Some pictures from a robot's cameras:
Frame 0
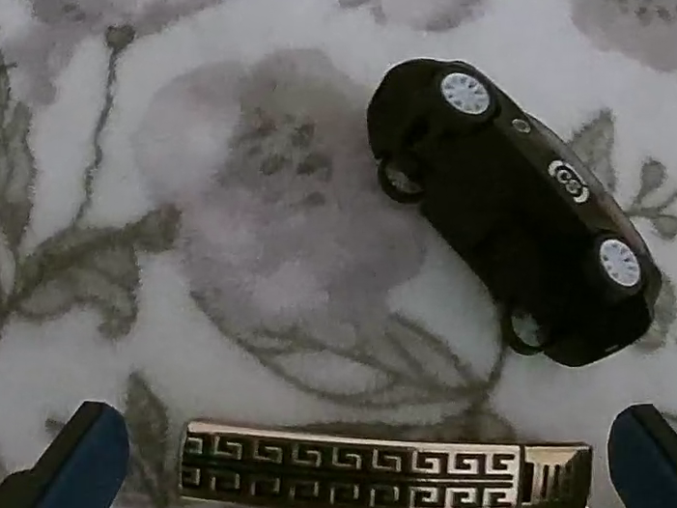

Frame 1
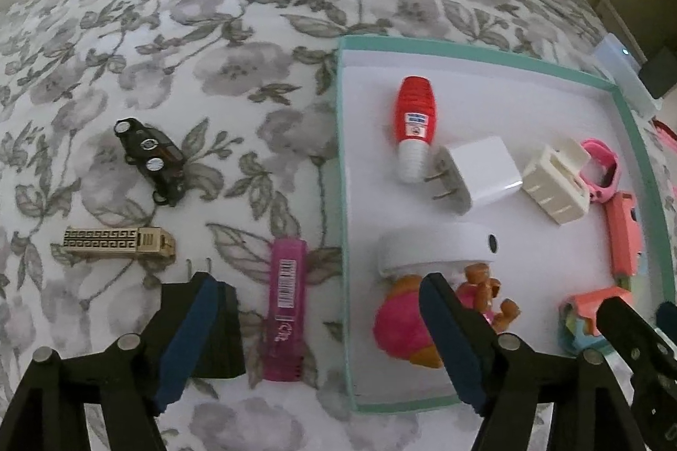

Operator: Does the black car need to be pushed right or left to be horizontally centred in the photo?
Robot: Right
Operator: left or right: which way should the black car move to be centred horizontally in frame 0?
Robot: Left
